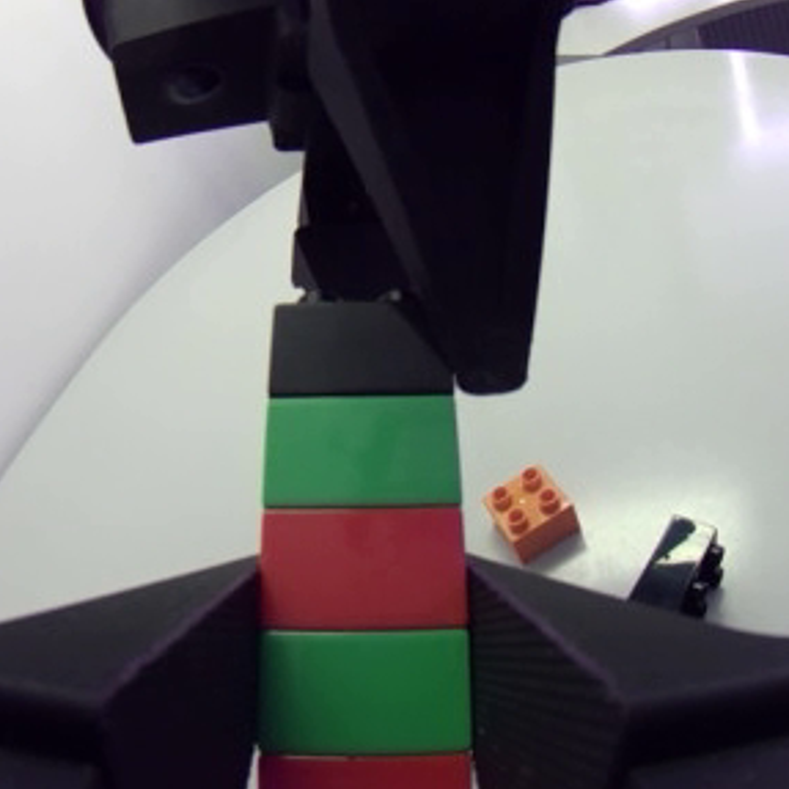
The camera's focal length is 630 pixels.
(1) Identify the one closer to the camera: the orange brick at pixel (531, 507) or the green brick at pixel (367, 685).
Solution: the green brick
